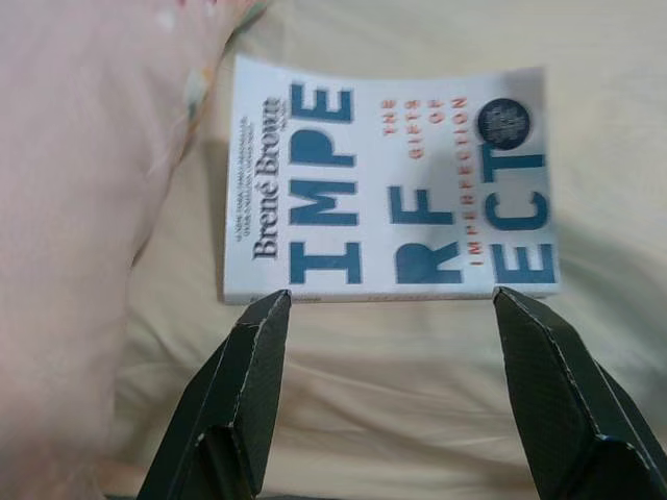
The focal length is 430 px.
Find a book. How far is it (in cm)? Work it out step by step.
Location: (386, 192)
Edge pixels: (227, 178), (548, 178)
Span in the image = 548 - 227 = 321 px
Physical span ~ 18.9 cm
Distance from the camera = focal length * physical span / span in the image = 430 * 18.9 / 321 = 25.3 cm
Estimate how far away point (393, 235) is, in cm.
23.9
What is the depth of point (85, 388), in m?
0.136
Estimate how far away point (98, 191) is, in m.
0.159
